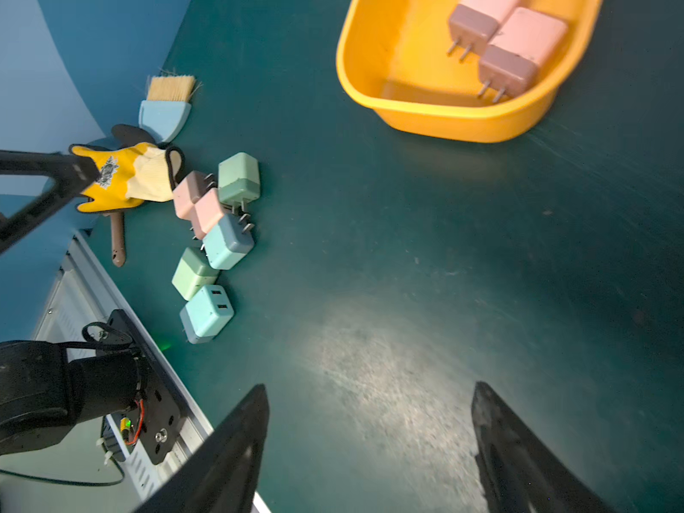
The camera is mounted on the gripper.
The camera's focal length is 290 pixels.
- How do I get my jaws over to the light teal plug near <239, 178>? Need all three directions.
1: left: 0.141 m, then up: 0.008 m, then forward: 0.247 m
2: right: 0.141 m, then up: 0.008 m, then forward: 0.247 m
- 1
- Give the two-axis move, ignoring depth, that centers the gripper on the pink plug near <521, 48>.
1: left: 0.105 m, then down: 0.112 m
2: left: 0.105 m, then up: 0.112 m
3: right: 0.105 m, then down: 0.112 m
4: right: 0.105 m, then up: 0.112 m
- 4
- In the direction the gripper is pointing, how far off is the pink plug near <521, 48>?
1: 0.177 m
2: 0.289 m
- 1
